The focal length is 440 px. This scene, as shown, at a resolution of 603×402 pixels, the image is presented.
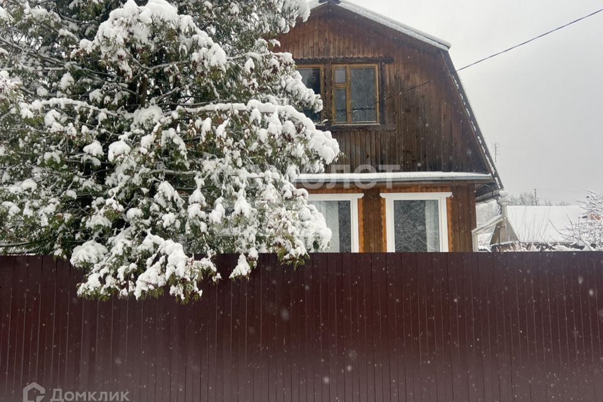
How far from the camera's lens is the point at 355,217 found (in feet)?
27.0

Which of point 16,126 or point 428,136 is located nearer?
point 16,126

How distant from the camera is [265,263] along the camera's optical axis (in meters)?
4.80

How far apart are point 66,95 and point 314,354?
12.8 ft

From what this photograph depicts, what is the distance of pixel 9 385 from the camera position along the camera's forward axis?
4672 millimetres

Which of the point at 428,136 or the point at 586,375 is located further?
the point at 428,136

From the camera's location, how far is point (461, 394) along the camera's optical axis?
4.67 m

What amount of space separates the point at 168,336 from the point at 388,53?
661 cm

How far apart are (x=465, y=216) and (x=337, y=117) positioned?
305cm

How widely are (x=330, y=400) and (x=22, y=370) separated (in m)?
3.30

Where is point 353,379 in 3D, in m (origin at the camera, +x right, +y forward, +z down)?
(0.55, 4.67, 1.90)

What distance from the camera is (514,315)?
4.75 metres

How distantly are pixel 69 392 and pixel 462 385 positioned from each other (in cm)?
419

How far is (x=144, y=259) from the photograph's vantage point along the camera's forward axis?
14.0 feet

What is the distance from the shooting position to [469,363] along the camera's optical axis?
15.4 feet

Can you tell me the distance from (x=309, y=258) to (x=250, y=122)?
155 centimetres

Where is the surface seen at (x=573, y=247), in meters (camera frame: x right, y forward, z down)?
(11.84, 19.03, 2.01)

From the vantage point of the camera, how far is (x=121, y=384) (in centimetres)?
464

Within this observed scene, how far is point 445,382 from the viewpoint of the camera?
4.68 meters

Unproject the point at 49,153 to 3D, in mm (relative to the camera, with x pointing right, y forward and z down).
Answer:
(-2440, 4227, -459)
